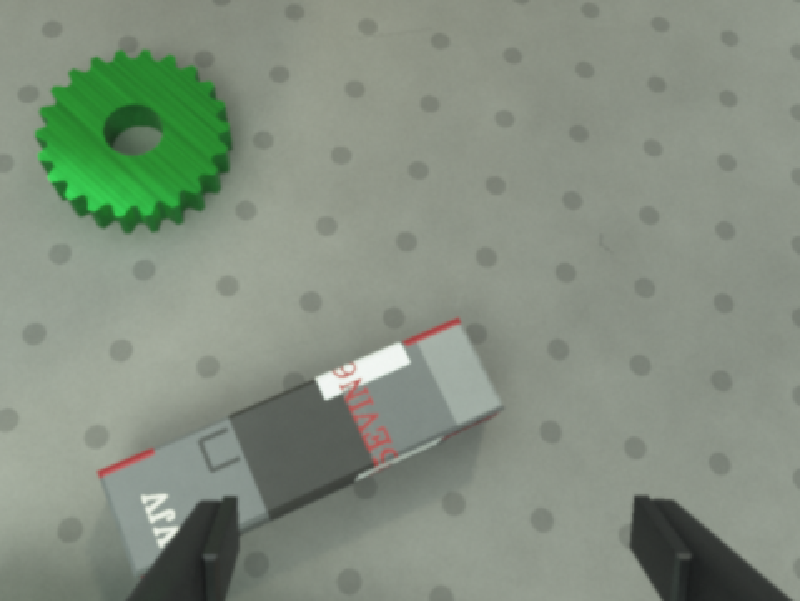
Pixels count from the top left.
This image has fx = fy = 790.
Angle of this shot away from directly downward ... 21 deg
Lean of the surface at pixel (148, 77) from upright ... 90 deg
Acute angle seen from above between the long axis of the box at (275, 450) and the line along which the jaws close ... 25 deg
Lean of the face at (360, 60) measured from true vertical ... 90 deg
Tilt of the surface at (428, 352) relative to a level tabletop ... 0 deg
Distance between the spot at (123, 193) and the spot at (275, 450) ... 6.0 centimetres
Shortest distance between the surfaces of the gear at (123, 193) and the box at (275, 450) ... 4.4 centimetres
